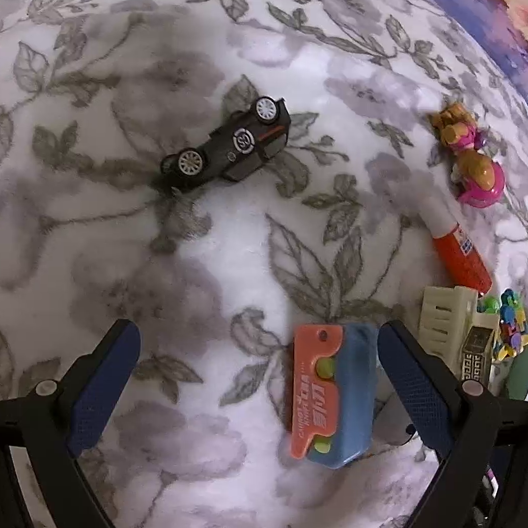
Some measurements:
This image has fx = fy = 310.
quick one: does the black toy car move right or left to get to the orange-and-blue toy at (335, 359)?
right
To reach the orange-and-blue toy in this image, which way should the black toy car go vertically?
down
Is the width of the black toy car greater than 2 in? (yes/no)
no
